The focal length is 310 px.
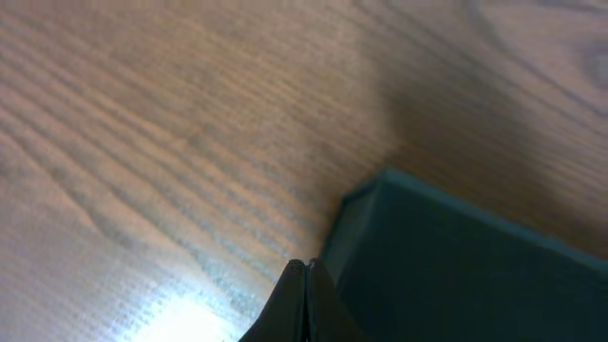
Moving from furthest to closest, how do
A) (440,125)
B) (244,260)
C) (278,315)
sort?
(440,125) → (244,260) → (278,315)

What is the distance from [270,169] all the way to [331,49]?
89mm

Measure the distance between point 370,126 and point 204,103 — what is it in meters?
0.10

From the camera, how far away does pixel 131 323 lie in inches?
6.51

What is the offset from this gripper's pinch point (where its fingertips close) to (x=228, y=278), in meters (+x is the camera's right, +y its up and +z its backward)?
(-0.040, -0.026, -0.077)

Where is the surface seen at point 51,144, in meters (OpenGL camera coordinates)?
(-0.150, 0.015, -0.183)

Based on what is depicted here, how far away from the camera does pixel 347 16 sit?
208 millimetres

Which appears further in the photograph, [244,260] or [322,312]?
[244,260]

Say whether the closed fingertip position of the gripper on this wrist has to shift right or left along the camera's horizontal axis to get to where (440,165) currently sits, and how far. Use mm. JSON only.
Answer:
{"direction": "right", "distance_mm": 86}

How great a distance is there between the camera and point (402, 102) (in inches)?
7.76

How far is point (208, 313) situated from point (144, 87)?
14.1cm

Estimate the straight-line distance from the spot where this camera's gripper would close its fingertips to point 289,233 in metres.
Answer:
0.08

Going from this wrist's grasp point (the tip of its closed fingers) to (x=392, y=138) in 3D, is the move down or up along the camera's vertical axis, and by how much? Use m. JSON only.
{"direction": "up", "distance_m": 0.054}

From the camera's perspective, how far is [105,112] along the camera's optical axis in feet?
0.62

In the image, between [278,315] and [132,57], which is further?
[132,57]

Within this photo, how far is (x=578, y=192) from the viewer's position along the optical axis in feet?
0.62

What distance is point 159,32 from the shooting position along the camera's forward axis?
20.1 centimetres

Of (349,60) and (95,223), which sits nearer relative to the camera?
(95,223)

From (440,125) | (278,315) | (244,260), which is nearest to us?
(278,315)

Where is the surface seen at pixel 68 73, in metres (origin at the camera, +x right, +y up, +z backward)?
(-0.147, 0.061, -0.193)

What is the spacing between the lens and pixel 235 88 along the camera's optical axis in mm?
195

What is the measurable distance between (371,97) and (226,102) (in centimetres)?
9.2

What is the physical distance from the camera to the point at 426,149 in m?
0.19

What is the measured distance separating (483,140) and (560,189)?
5.6 cm

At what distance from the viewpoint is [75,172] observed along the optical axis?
0.18 metres

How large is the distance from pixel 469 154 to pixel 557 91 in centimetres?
7.8

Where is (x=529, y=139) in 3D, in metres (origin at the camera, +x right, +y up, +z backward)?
(0.146, 0.020, -0.195)
